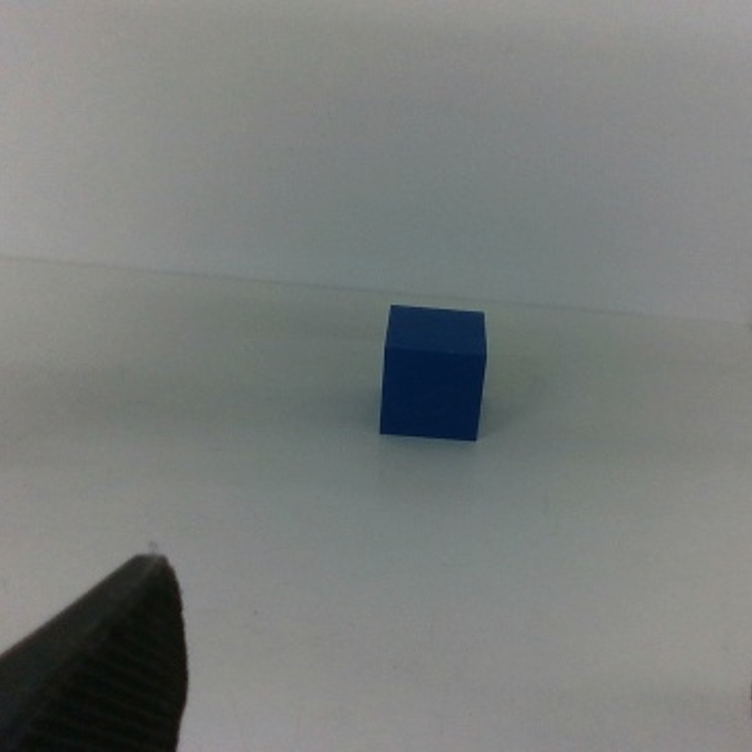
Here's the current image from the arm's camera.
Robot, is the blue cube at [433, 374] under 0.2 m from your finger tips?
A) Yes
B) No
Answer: B
